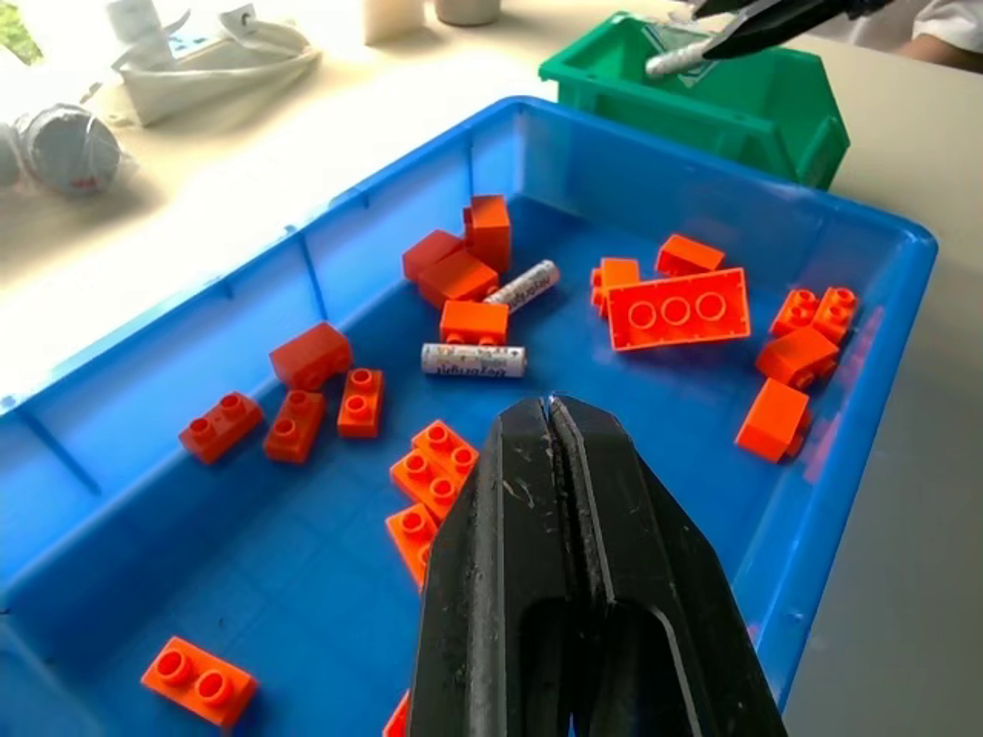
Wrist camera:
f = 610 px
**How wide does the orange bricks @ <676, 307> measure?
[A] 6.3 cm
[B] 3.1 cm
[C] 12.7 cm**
[B] 3.1 cm

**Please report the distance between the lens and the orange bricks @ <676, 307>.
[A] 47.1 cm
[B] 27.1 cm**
[B] 27.1 cm

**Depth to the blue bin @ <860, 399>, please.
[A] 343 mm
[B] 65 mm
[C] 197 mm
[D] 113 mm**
[C] 197 mm

